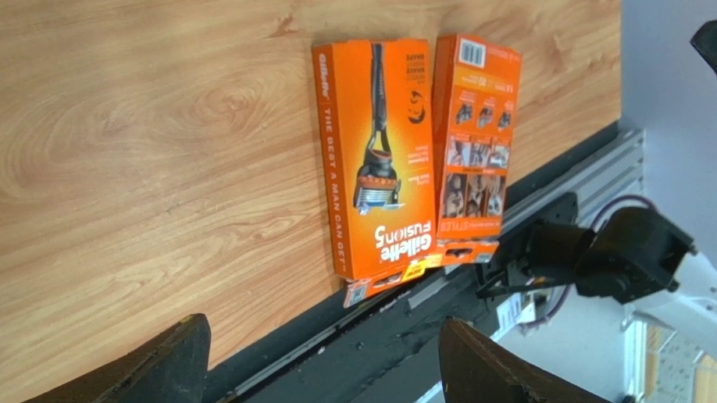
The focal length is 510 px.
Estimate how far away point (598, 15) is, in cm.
59.7
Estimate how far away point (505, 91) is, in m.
0.472
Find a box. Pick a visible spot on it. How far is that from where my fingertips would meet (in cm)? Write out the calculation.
Where the fingertips would meet: pixel (324, 329), depth ≈ 14.9 cm
Box: pixel (372, 73), depth ≈ 37.2 cm
Ahead = object depth - fingertip depth = 37.2 - 14.9 = 22.3 cm
Right of the fingertips ≈ 3.5 cm
Down from the fingertips ≈ -15.9 cm
Total distance = √(ahead² + right² + down²) = √(22.3² + 3.5² + (-15.9)²) = 27.6 cm
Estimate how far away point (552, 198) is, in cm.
60.6
